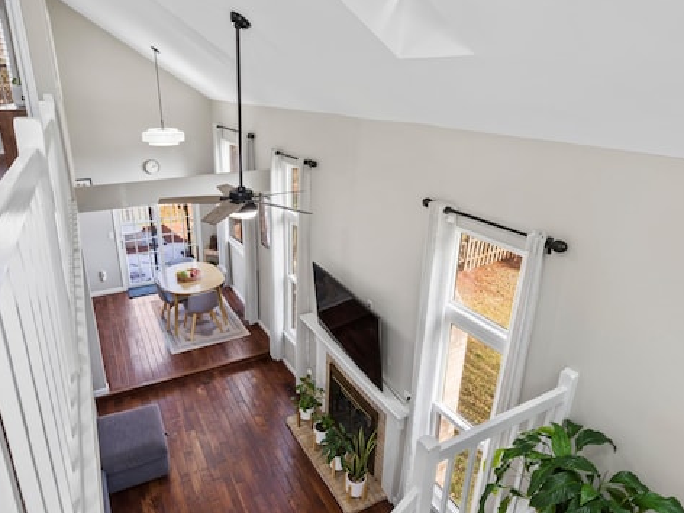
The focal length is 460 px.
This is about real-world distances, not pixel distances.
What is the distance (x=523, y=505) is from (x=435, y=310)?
51.6 inches

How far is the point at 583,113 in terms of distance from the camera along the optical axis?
2.09 metres

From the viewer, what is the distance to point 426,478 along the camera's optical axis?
7.16 feet

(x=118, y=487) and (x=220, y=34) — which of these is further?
(x=118, y=487)

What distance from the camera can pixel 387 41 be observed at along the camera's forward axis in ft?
7.57

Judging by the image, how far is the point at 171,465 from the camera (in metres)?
4.93

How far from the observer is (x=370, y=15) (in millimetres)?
2198

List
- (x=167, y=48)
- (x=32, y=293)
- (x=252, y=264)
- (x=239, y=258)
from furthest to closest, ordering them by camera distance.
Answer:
1. (x=239, y=258)
2. (x=252, y=264)
3. (x=167, y=48)
4. (x=32, y=293)

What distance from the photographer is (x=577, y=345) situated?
2562mm

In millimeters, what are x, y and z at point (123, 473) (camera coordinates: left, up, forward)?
(2155, -2131, 4465)

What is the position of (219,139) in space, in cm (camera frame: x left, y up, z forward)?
(212, 201, 774)

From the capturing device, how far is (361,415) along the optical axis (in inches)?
187

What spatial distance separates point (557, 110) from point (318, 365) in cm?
402

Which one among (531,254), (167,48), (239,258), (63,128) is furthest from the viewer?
(239,258)

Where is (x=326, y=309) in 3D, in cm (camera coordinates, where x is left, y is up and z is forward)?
(17, -56, 485)

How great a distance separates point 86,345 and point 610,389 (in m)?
2.60

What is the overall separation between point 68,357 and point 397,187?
2701 millimetres

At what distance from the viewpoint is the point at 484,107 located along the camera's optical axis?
252 cm

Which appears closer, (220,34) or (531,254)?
(531,254)

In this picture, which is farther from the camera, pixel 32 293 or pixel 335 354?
pixel 335 354

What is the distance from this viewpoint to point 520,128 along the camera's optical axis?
253 centimetres

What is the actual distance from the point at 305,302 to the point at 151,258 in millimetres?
4953

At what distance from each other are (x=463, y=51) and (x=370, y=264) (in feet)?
7.67
